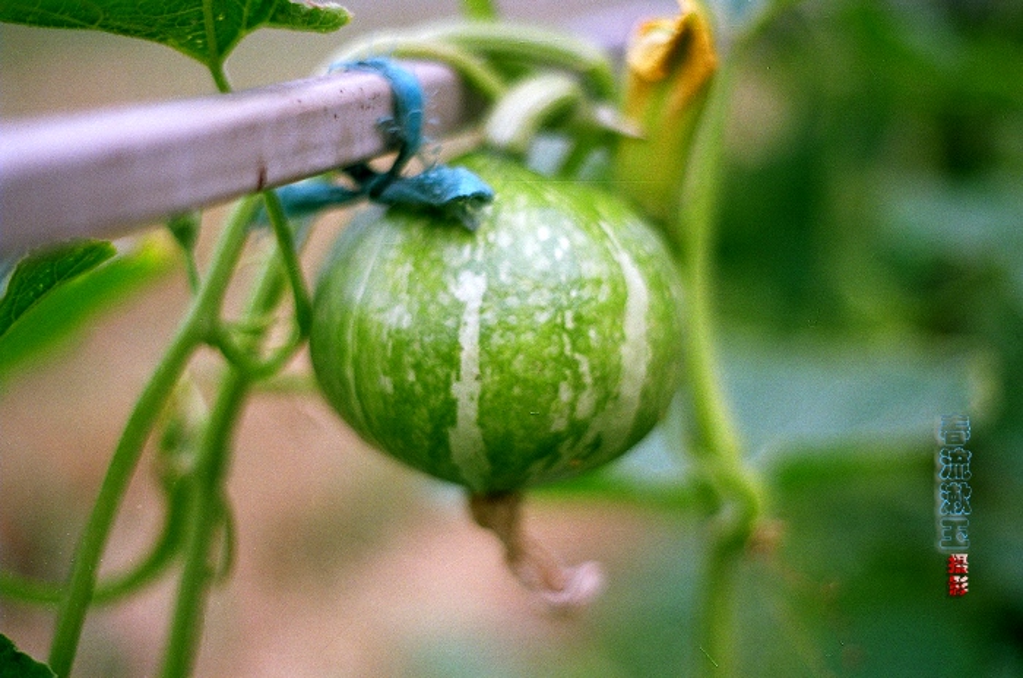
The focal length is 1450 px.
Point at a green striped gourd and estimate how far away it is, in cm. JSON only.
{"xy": [500, 332], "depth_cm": 32.0}
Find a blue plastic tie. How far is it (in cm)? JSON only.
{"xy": [392, 184], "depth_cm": 33.4}
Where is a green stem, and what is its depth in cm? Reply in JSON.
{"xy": [214, 490], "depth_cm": 36.9}
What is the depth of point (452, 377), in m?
0.32
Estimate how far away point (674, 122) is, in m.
0.38
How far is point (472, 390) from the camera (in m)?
0.32
